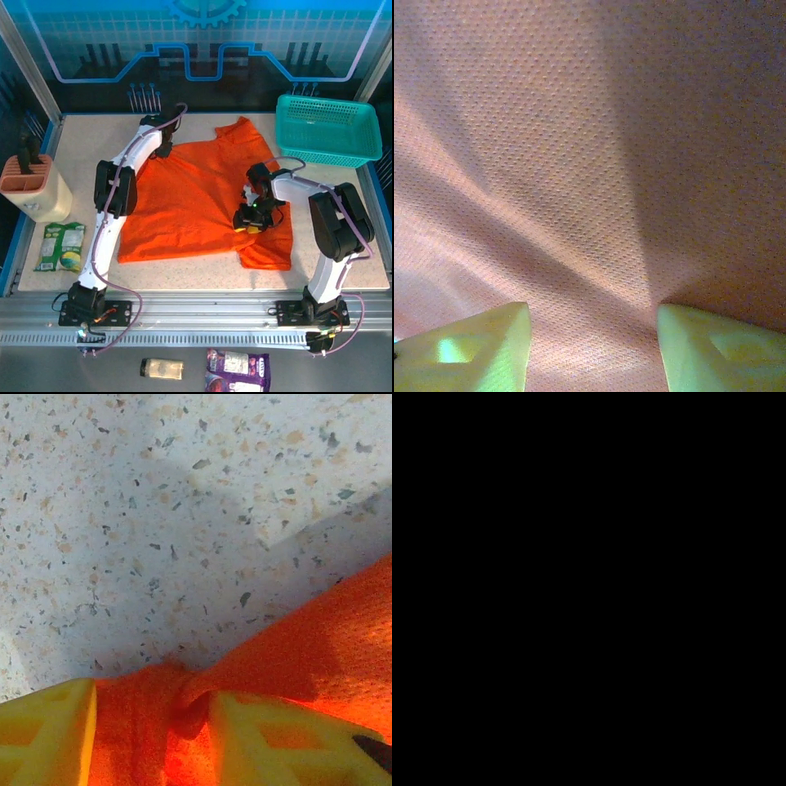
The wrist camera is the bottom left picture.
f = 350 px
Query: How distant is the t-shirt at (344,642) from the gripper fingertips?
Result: around 1.9 in
